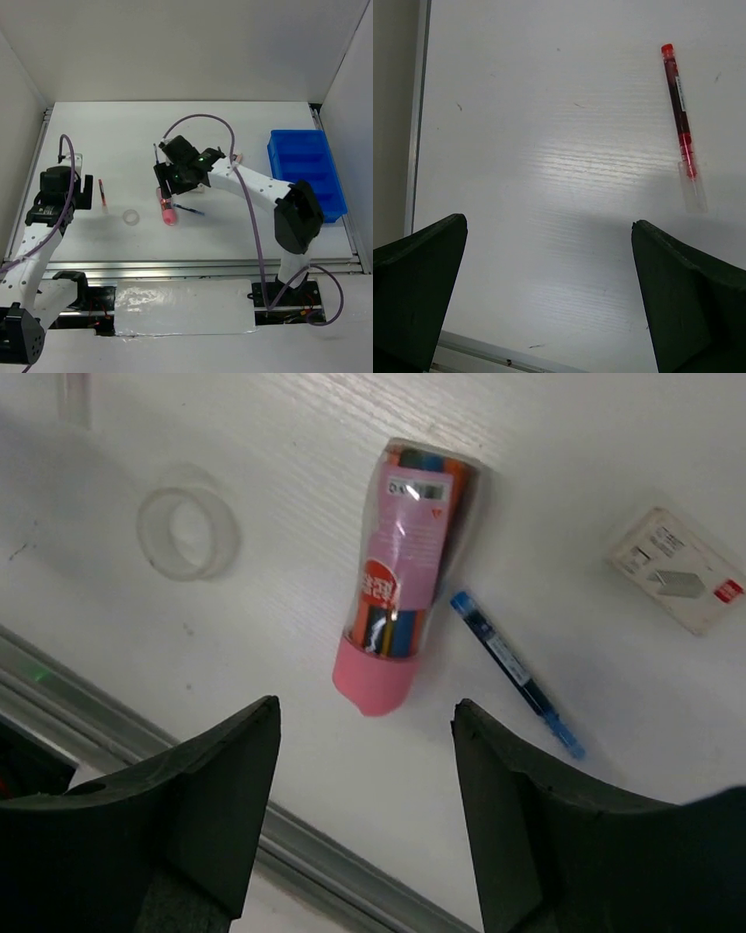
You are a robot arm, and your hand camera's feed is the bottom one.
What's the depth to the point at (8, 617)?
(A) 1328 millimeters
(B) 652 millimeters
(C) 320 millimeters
C
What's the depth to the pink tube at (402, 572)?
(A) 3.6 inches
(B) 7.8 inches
B
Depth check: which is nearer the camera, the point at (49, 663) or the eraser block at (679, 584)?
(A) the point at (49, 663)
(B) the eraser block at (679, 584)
B
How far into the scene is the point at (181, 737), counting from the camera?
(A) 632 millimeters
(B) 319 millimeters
B
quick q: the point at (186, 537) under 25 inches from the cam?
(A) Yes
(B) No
A
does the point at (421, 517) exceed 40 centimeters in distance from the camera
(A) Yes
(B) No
B
